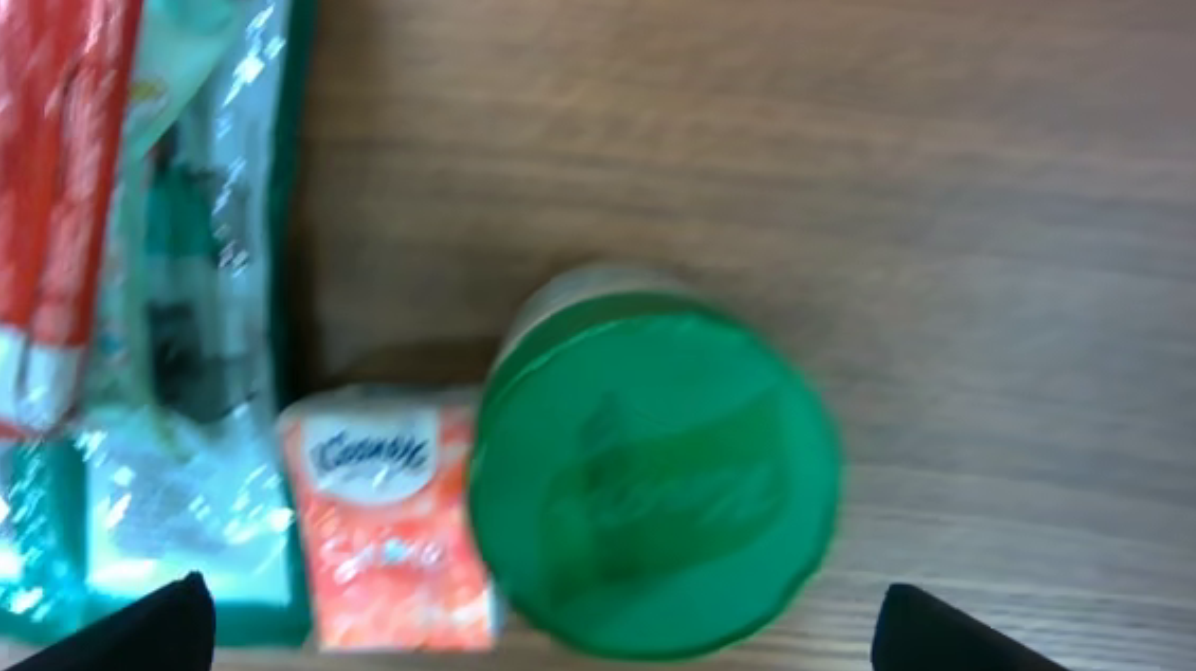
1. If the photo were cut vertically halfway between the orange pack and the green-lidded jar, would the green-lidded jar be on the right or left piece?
Right.
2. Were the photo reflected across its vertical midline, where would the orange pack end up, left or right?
Right.
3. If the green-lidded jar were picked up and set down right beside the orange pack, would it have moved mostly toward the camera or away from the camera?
Away from the camera.
